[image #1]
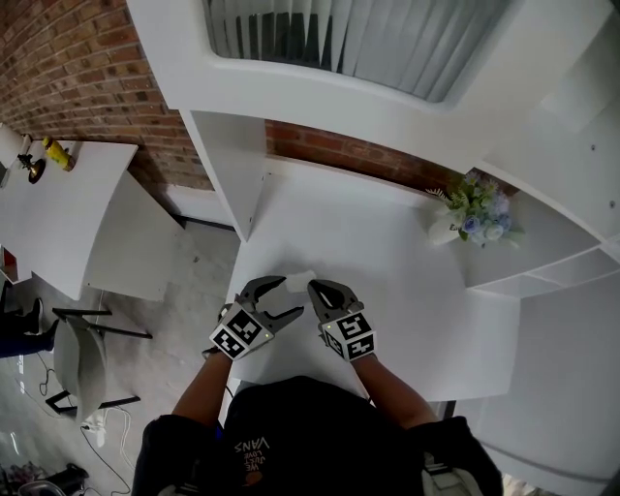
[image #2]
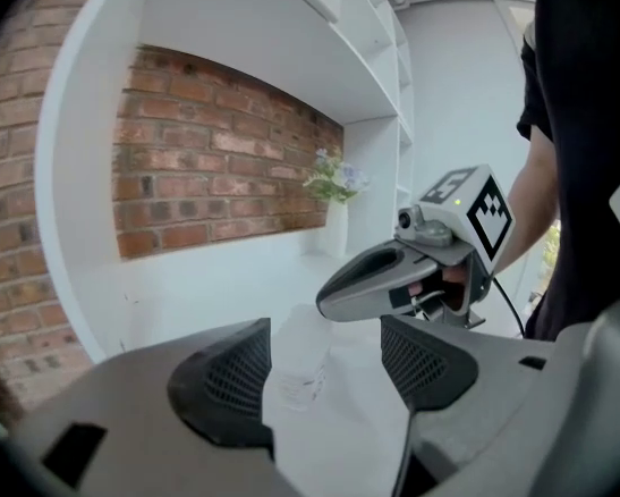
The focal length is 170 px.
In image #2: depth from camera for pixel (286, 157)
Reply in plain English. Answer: Looks like 539 mm.
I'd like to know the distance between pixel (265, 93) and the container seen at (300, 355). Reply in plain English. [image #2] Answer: I get 645 mm.
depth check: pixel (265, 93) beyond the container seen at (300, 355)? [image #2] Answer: Yes
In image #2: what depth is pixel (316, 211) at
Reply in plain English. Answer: Looks like 719 mm.
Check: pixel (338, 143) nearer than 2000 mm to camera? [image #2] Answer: Yes
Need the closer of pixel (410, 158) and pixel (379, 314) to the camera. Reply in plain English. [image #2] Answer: Pixel (379, 314), it seems.
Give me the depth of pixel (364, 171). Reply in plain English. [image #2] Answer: Maybe 585 mm.
